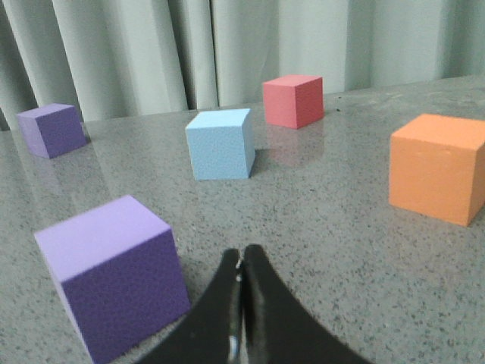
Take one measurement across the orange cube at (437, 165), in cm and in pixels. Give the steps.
Actual span: about 8.5 cm
Opposite edges: (436, 217), (438, 115)
Span in the image = sqrt((438 - 436)^2 + (217 - 115)^2) = 102 px
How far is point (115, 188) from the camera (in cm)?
41.3
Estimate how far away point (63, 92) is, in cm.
70.9
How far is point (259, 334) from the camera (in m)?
0.071
